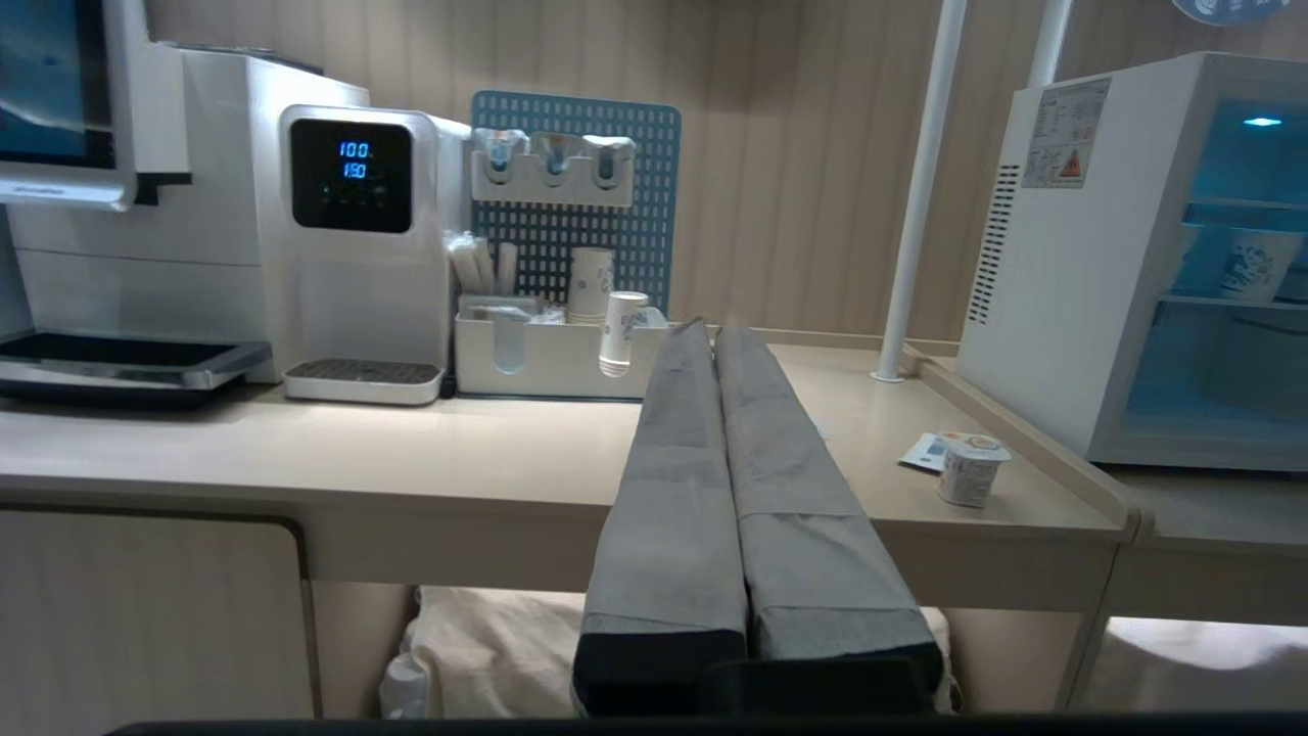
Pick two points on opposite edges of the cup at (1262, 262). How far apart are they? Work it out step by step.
Real size ≈ 9.1 cm
Edges: (1259, 302), (1265, 230)
Size in the image = √((1265 − 1259)² + (302 − 230)²) = 72 px
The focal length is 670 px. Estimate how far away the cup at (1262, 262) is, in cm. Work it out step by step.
Depth = focal length × real size ÷ size in the image = 670 × 9.1 ÷ 72 = 84.7 cm
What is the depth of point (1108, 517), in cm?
68.3
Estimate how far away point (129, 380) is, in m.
0.72
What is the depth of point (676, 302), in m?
1.29
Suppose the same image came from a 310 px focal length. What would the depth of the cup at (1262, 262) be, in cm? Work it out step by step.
Depth = focal length × real size ÷ size in the image = 310 × 9.1 ÷ 72 = 39.2 cm
